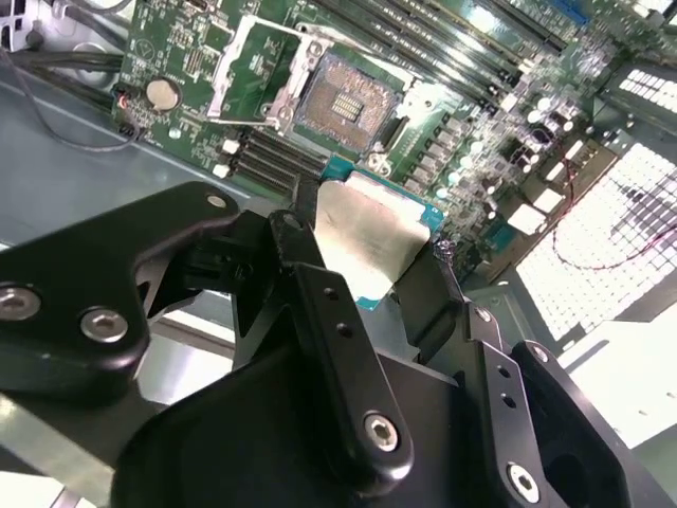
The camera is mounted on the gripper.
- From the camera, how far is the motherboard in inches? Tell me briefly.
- Around 11.0 inches.
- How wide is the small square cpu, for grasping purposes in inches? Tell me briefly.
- Just about 2.2 inches.
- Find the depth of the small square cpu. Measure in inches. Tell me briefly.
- 11.1 inches from the camera.
